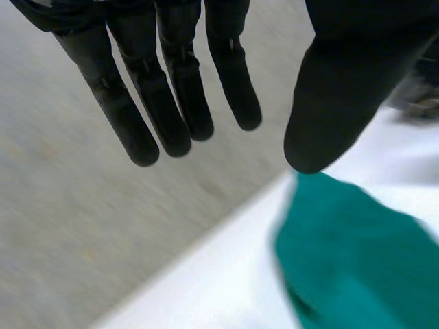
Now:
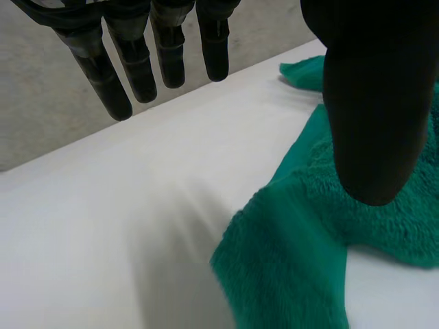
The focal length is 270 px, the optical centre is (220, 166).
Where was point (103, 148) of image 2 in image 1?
[153, 292]
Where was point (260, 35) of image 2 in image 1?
[269, 143]
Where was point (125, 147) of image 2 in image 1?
[175, 289]
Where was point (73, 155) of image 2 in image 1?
[124, 306]
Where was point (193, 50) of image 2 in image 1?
[214, 173]
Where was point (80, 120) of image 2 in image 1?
[124, 264]
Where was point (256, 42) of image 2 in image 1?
[267, 149]
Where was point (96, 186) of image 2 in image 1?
out of view
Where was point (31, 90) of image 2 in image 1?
[79, 248]
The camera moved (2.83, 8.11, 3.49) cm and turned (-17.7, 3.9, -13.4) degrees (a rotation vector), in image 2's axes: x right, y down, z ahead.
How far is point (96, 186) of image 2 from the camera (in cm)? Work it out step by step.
Same point in image 1: out of view, so can't triangulate
Depth ≈ 45.0 cm
